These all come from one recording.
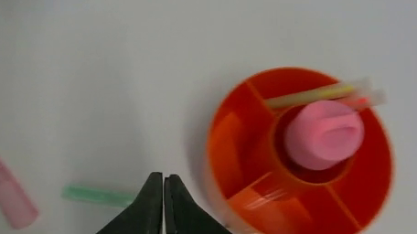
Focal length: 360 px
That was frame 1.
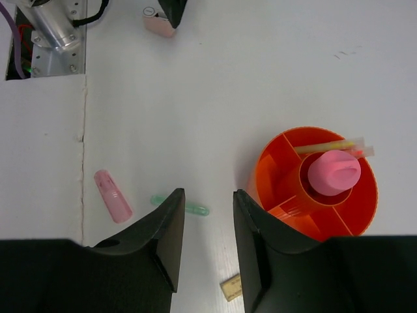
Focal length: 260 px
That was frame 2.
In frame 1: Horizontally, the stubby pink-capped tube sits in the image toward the left.
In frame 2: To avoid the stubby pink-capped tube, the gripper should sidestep right.
